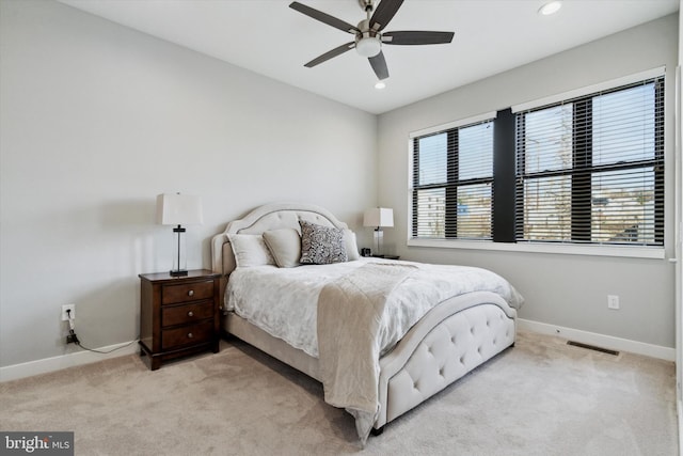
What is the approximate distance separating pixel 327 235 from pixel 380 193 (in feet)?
5.86

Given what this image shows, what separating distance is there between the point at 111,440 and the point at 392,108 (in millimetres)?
4573

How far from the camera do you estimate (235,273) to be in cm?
299

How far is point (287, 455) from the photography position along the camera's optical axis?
5.08 ft

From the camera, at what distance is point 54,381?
89.7 inches

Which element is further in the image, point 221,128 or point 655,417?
point 221,128

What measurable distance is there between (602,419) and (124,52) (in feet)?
14.0

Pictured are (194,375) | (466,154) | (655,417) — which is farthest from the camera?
(466,154)

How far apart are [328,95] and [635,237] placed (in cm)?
355

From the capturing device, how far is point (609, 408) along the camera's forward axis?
1944mm

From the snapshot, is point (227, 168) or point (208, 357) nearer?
point (208, 357)

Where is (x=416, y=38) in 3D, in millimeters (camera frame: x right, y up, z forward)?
(524, 1315, 2299)

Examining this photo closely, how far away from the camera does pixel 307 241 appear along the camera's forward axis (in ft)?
11.0

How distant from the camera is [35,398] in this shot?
2049 mm

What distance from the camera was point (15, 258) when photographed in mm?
2334

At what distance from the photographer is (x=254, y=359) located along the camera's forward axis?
2703 millimetres

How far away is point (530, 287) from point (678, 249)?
149 centimetres

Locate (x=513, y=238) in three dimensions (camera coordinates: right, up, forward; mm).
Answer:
(1857, -115, 3557)

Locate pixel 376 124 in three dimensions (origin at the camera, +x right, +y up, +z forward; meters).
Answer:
(0.53, 1.58, 5.03)

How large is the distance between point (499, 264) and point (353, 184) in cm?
215

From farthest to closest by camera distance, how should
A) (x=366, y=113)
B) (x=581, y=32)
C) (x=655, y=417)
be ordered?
(x=366, y=113) → (x=581, y=32) → (x=655, y=417)

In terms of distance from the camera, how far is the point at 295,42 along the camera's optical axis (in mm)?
3027

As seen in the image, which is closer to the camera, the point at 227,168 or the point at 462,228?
the point at 227,168
